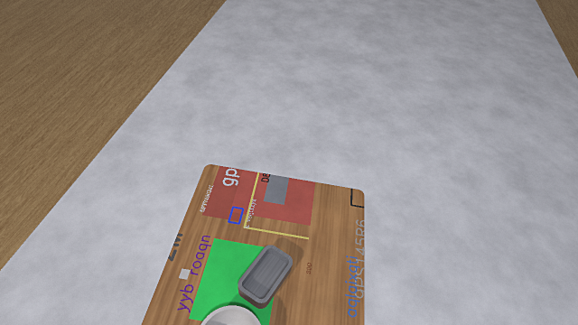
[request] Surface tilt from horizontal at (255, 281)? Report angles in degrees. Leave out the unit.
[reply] 1
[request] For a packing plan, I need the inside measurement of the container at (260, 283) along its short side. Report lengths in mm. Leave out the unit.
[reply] 33
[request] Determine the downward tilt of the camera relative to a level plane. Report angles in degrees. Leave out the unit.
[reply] 49
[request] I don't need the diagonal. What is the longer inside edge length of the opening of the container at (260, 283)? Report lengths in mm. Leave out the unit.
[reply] 61
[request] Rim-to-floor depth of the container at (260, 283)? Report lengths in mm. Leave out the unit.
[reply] 15
